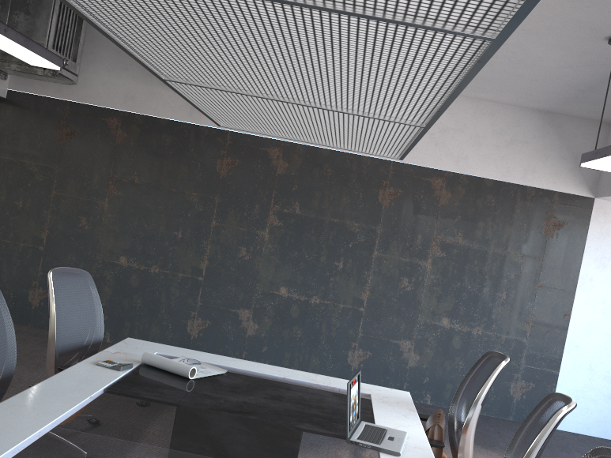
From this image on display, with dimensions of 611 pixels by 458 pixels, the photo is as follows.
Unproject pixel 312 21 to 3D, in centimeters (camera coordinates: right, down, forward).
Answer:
(2, -61, 207)

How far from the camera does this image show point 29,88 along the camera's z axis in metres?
7.81

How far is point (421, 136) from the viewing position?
12.3 feet

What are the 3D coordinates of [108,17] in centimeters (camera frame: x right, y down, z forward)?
(-70, -75, 253)

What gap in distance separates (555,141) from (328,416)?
5.01m

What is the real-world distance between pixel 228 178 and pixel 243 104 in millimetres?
3726

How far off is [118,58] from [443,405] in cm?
519

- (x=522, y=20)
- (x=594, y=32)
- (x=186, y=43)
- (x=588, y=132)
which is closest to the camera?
(x=522, y=20)

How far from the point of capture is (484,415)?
752 cm

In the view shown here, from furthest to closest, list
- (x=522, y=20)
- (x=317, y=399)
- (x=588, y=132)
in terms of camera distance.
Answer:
(x=588, y=132) → (x=317, y=399) → (x=522, y=20)

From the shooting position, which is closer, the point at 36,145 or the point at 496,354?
the point at 496,354

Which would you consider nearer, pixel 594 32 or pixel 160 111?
pixel 594 32

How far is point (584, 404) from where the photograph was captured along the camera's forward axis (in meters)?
7.48

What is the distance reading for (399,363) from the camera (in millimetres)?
7591

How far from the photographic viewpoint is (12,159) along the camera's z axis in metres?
7.83

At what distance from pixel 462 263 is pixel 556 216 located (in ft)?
3.66

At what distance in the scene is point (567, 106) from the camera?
705 cm

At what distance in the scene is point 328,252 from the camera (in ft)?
25.0

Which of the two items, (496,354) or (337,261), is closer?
(496,354)

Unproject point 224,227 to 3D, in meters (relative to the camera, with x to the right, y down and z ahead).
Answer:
(-0.89, -0.02, 7.70)

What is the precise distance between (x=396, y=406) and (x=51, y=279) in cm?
219

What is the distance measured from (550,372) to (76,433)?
5.98 metres

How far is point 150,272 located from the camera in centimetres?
775
